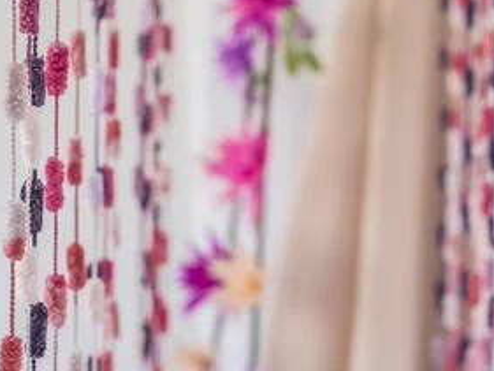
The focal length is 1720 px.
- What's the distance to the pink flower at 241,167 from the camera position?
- 131.2 cm
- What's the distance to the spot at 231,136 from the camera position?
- 134.7 cm
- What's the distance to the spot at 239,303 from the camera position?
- 130.8 cm
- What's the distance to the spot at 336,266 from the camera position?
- 131.7 cm
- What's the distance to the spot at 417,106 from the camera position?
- 129.7 cm
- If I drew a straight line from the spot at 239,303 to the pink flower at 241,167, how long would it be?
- 10.3 cm
